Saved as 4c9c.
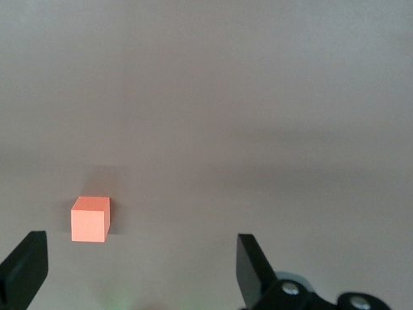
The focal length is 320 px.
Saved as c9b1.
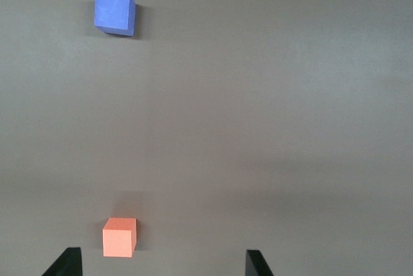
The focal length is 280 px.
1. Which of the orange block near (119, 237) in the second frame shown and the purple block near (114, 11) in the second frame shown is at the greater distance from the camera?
the orange block
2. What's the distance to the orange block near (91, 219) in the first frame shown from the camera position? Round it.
23 inches
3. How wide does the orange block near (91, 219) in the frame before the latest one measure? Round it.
3 inches
